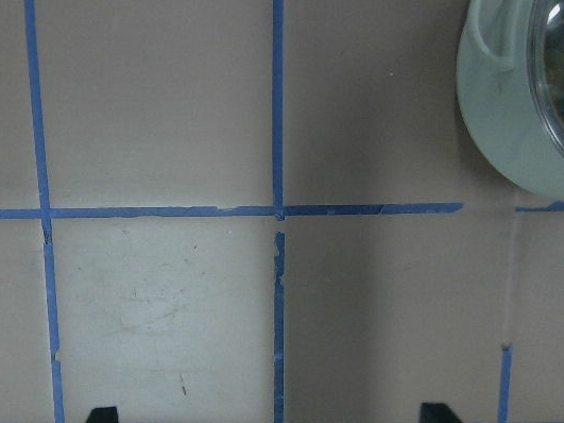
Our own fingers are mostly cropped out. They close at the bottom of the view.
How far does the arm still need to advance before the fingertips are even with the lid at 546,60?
22 centimeters
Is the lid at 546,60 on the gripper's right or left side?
right
